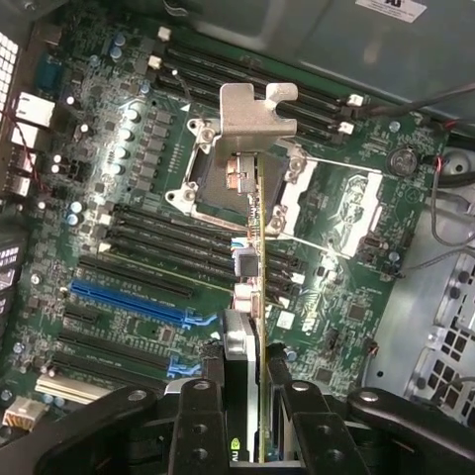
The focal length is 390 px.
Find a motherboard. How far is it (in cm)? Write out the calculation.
Position in the image: (135, 220)
Endpoints: (30, 192), (383, 309)
Size in pixels = √((383 - 30)² + (309 - 192)²) = 372 px
Physical size ≈ 29.0 cm
Depth = focal length · physical size / size in pixels = 390 · 29.0 / 372 = 30.4 cm
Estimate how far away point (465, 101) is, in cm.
25.2
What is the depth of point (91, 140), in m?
0.291
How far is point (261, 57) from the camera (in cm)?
28.6
